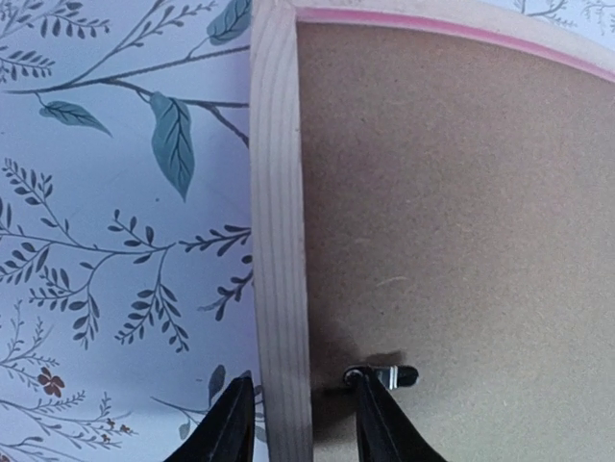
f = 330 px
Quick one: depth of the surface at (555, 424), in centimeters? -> 11 cm
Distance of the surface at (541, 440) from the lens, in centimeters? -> 11 cm
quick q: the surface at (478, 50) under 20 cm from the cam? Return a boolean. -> True
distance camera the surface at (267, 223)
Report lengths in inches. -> 4 in
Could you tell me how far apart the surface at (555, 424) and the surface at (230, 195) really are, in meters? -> 0.18 m
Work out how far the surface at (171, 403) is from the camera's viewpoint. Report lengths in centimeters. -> 10 cm
